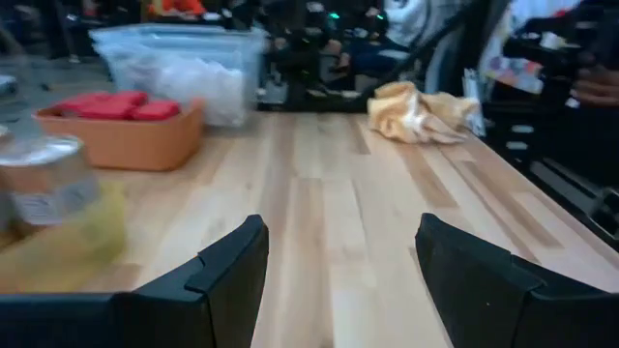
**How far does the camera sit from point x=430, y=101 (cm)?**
61.9 cm

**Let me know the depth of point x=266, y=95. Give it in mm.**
766 mm

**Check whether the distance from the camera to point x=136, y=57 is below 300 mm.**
no

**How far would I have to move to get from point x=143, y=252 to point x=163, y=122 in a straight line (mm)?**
186 mm

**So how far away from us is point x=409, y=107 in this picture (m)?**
0.584 m

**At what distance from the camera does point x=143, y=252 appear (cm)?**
32.0 cm

